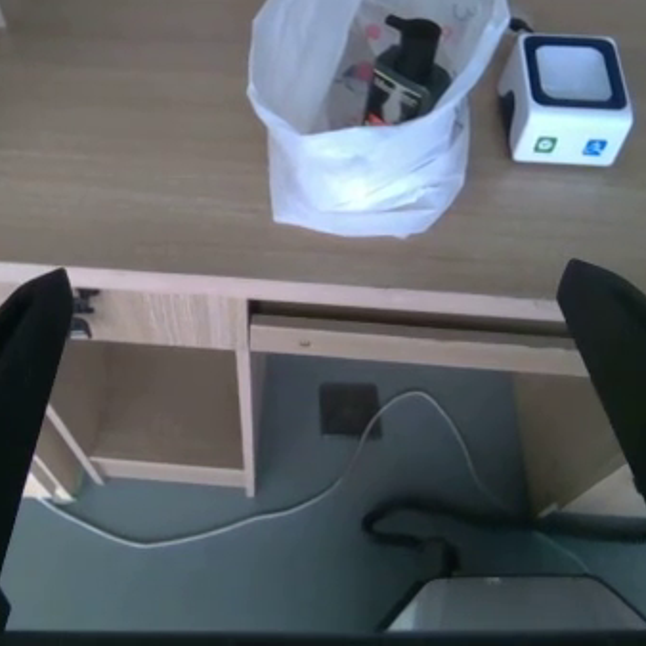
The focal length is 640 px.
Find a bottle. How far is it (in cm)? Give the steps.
Position in the image: (409, 85)
Edge pixels: (374, 66), (448, 85)
Apparent size = √((448 - 374)² + (85 - 66)²) = 76 px
True size ≈ 6.0 cm
Depth = focal length × true size / apparent size = 640 × 6.0 / 76 = 50.5 cm
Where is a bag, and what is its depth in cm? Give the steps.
Position in the image: (366, 180)
Edge pixels: (249, 97), (465, 97)
Apparent size = 465 - 249 = 216 px
True size ≈ 16.4 cm
Depth = focal length × true size / apparent size = 640 × 16.4 / 216 = 48.6 cm
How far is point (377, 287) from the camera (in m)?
0.501
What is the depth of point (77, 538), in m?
1.063
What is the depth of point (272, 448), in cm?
114.2
